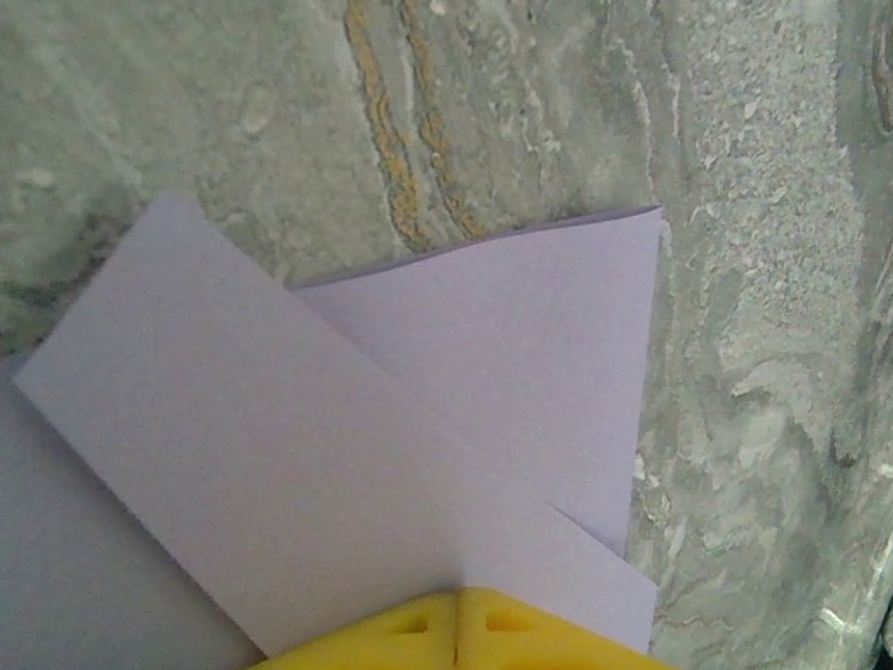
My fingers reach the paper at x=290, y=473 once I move 1.6cm left, 3.5cm up and 1.4cm back.
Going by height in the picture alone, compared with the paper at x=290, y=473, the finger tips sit lower.
